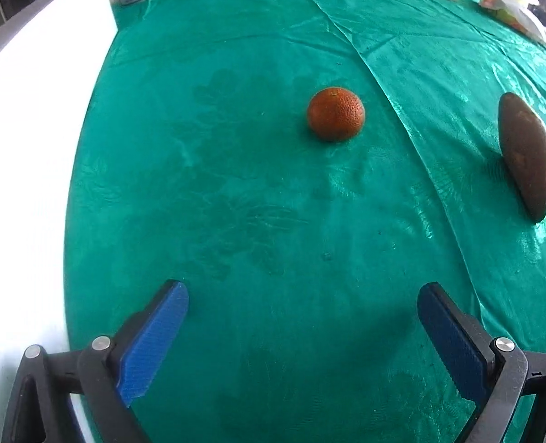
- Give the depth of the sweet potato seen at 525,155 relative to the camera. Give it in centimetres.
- 11.6cm.
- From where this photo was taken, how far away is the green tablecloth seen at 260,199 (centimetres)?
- 13.9cm.
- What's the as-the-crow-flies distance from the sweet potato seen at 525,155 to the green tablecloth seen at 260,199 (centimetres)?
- 16.3cm.
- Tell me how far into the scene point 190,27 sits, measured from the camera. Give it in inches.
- 9.4in.
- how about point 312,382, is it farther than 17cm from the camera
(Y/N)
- N.
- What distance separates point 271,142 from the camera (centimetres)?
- 15.6cm.
